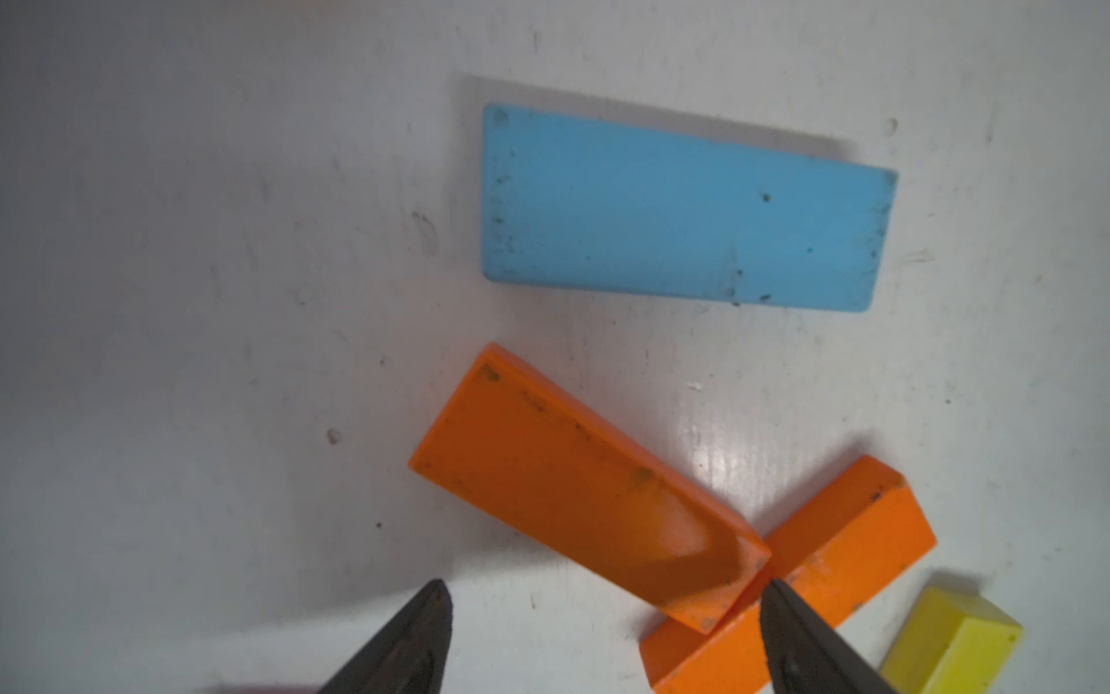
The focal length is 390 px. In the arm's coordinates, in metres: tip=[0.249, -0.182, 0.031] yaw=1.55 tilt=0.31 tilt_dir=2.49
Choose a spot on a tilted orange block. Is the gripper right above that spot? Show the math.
Tilted orange block: at (577, 481)
Where the gripper would land: (587, 586)
Offset right in the image: about -0.002 m
Offset up in the image: about 0.028 m
Image right, in the arm's axes = (cos(yaw), sin(yaw)) = (cos(1.55), sin(1.55)) = (0.021, 1.000)
Image up, in the arm's axes = (-sin(yaw), cos(yaw)) = (-1.000, 0.021)
Move = offset right * image right + offset up * image up = -0.002 * (0.021, 1.000) + 0.028 * (-1.000, 0.021) = (-0.028, -0.001) m
Goal = tip + move = (0.249, -0.182) + (-0.028, -0.001) = (0.221, -0.183) m
Distance to move = sqrt((-0.028)^2 + (-0.001)^2) = 0.028 m
Lined up (within 0.02 m)? 0.028 >= 0.02, so no
